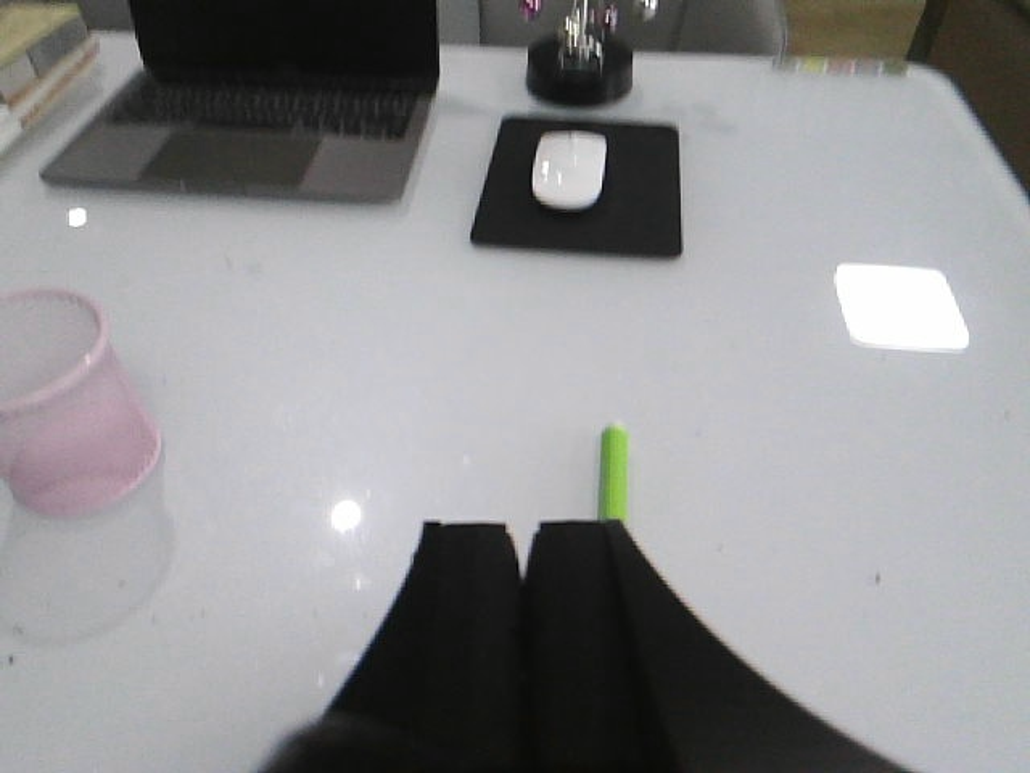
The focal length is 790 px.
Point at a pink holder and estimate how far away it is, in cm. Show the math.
Location: (81, 442)
Opposite edges: (80, 297), (80, 514)
Span in pixels = 514 − 297 = 217 px
Real span ≈ 12.0 cm
Distance from the camera = focal length × real span ÷ span in pixels = 790 × 12.0 ÷ 217 = 43.7 cm
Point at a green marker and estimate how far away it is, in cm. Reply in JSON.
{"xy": [613, 503], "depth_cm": 43.6}
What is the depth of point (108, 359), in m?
0.41
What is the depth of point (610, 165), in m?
0.67
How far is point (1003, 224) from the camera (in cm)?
61.2
